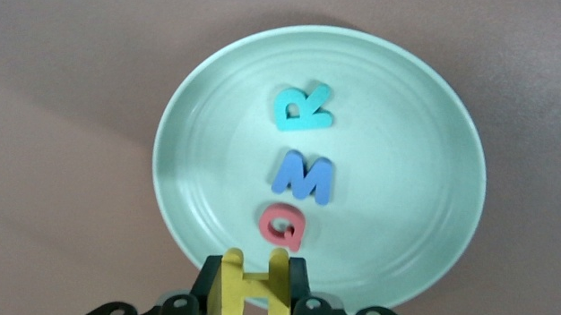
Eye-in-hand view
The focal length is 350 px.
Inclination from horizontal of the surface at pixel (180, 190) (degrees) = 43
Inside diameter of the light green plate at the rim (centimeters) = 19
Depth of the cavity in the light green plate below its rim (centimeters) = 2
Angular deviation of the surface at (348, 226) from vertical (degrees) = 88
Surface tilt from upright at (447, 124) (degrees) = 35
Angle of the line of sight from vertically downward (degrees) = 26
